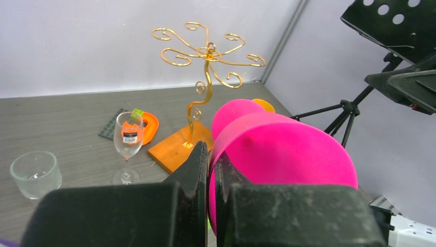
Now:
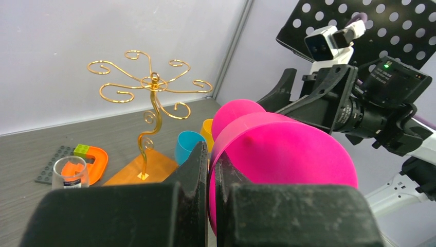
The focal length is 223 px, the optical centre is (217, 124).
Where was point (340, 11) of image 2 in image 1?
out of view
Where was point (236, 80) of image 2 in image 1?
[288, 65]
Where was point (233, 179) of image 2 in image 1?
on the gripper
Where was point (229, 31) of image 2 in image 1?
[288, 12]
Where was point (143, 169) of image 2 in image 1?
[189, 139]
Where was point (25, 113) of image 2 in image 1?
[95, 77]
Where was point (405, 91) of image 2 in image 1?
moved
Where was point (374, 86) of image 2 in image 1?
moved
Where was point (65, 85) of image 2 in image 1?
[128, 54]
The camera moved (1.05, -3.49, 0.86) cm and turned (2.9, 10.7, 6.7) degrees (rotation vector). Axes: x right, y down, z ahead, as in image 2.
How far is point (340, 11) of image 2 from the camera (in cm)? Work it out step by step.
Same point in image 1: out of view, so can't triangulate
Estimated depth ~ 59.4 cm
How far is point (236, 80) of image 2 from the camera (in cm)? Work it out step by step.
Same point in image 1: (288, 65)
Lens distortion: small
Without the rotation = (288, 65) rotated by (-2.9, -10.7, -6.7) degrees = (237, 74)
Parallax in y = 74 - 80 = -6 px, too small to triangulate
Estimated depth ~ 110.0 cm
